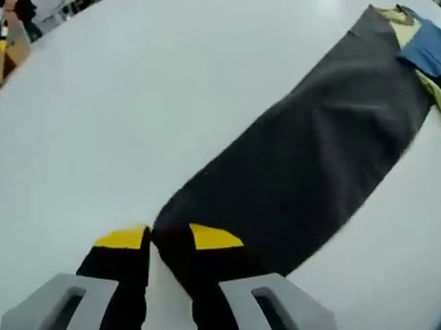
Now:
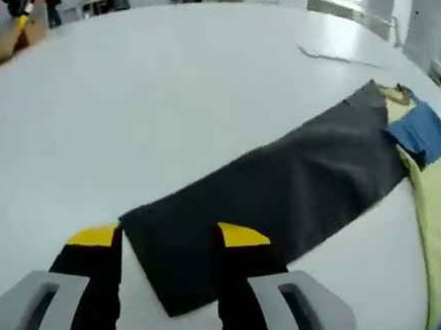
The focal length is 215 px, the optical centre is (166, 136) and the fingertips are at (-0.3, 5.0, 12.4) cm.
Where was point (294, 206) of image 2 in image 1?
[327, 164]
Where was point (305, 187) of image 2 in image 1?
[332, 137]
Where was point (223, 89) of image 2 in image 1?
[218, 51]
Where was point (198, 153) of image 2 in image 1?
[211, 128]
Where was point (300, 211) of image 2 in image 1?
[334, 169]
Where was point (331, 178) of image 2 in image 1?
[355, 121]
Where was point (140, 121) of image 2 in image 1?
[141, 109]
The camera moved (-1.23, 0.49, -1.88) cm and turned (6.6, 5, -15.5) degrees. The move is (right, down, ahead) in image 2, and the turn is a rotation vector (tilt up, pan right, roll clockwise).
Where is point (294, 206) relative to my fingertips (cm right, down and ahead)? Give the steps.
In image 1: (327, 164)
Lens distortion: noticeable, but triangulation still works here
Without the rotation = (327, 164) rotated by (-6.6, -5, 15.5) degrees = (288, 226)
Shift in y = 226 - 206 = 20 px
Pixels from centre = 226 - 136 = 90 px
Depth = (focal length * move down - pixels from centre * move ahead) / shift = (215 * 0.49 - 90 * (-1.88)) / 20 = (105.35 - (-169.2)) / 20 = 274.55 / 20 = 13.7 cm
Right of the camera ~ 9.8 cm
Down from the camera ~ 5.4 cm
From the fingertips = (right, down, depth) - fingertips = (9.8, 5.4, 13.7) - (-0.3, 5.0, 12.4) = (10.1, 0.4, 1.3) cm
Between the fingers? no
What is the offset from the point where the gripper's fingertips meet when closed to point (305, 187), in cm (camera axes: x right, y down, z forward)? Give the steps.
In image 1: (332, 137)
Lens distortion: noticeable, but triangulation still works here
Without the rotation = (332, 137) rotated by (-6.6, -5, 15.5) degrees = (298, 201)
Shift in y = 201 - 187 = 14 px
Pixels from centre = 201 - 136 = 65 px
Depth = (focal length * move down - pixels from centre * move ahead) / shift = (215 * 0.49 - 65 * (-1.88)) / 14 = (105.35 - (-122.2)) / 14 = 227.55 / 14 = 16.3 cm
Right of the camera ~ 12.8 cm
Down from the camera ~ 4.6 cm
From the fingertips = (right, down, depth) - fingertips = (12.8, 4.6, 16.3) - (-0.3, 5.0, 12.4) = (13.1, -0.4, 3.9) cm
Between the fingers? no
